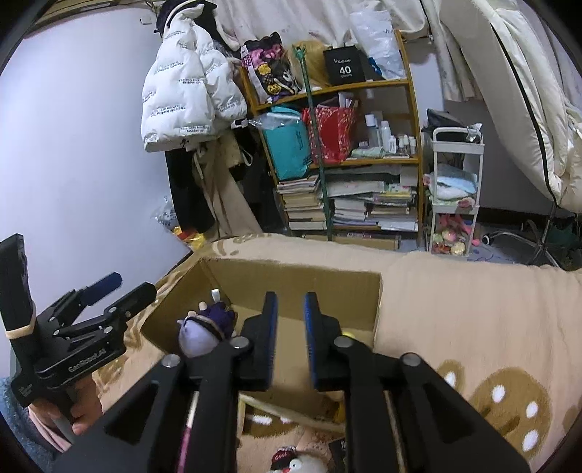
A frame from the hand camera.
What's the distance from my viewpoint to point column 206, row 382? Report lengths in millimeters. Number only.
56

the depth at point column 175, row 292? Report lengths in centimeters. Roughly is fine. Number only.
26

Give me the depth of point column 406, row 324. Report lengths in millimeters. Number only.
259

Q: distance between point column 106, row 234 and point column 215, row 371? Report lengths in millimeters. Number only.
1217

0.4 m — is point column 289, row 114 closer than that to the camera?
nope

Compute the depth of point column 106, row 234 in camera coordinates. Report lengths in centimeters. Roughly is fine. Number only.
86

